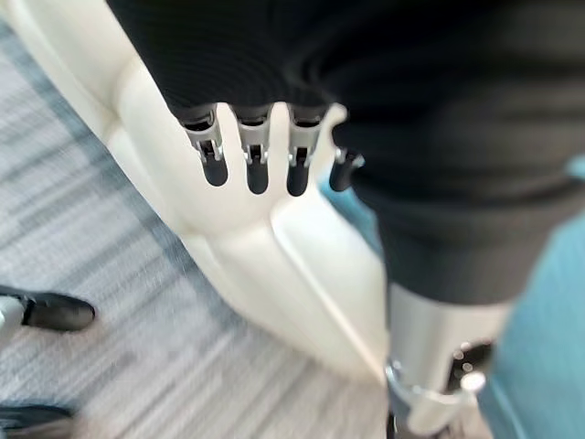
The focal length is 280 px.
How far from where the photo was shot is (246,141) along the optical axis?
0.15m

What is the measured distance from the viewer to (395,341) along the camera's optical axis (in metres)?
0.08

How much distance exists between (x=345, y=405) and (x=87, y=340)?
2.425 ft

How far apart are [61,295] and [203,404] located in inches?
14.65

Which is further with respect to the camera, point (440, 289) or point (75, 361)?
point (75, 361)

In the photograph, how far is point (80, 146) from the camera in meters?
0.57

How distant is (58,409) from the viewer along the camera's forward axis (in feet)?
1.69

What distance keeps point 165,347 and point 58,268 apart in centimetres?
25.5

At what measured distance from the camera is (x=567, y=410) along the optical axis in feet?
0.66

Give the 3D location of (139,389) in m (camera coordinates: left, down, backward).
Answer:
(0.323, 0.314, -0.588)

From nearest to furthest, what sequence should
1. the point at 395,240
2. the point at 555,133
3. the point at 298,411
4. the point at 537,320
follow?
the point at 555,133
the point at 395,240
the point at 537,320
the point at 298,411

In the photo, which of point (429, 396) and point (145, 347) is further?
point (145, 347)

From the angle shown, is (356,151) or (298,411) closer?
(356,151)

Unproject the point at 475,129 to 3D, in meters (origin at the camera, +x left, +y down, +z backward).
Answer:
(-0.028, -0.017, -0.045)

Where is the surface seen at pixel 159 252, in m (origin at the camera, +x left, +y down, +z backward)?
(0.298, 0.037, -0.621)

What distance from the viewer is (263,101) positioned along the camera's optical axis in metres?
0.08

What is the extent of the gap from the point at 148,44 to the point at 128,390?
69.7 cm

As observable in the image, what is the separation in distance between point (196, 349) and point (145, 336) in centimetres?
11.3

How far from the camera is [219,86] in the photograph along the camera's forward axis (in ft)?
0.24

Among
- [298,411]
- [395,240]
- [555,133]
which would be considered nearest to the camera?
[555,133]

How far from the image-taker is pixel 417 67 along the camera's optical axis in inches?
1.73

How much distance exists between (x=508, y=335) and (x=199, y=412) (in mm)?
674

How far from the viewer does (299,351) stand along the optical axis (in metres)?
0.80
